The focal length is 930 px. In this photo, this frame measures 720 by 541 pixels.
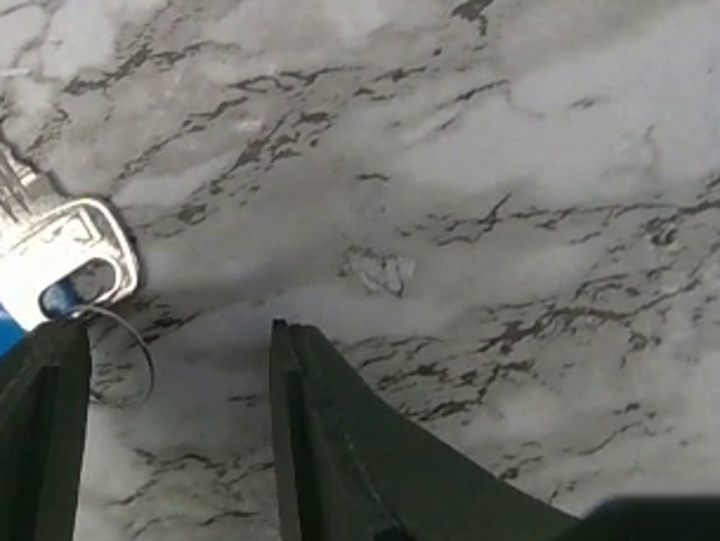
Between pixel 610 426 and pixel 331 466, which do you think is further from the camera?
pixel 610 426

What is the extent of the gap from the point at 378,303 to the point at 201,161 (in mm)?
37

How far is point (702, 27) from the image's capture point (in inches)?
5.55

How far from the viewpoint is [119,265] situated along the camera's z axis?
153 millimetres

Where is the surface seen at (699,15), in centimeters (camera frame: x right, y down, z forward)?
(4.9, -3.7, 14.0)

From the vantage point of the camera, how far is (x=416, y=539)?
0.215 ft

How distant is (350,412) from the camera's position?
103mm

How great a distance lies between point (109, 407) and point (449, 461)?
86 mm

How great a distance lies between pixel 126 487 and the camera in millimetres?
162

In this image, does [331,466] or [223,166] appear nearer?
[331,466]

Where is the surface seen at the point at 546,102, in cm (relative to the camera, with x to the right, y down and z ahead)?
(2.8, -2.5, 14.4)

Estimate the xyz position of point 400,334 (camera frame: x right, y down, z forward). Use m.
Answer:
(0.006, 0.010, 0.153)

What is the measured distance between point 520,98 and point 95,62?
6.8 centimetres

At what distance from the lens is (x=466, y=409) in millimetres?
155

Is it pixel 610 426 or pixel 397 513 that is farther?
pixel 610 426

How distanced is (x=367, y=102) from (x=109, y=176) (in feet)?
0.15

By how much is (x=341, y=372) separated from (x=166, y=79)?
0.197ft

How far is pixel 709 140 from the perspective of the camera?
14.4 cm

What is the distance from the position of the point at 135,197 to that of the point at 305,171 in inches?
1.14

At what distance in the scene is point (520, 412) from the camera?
0.507 feet

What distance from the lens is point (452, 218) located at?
14.9 centimetres
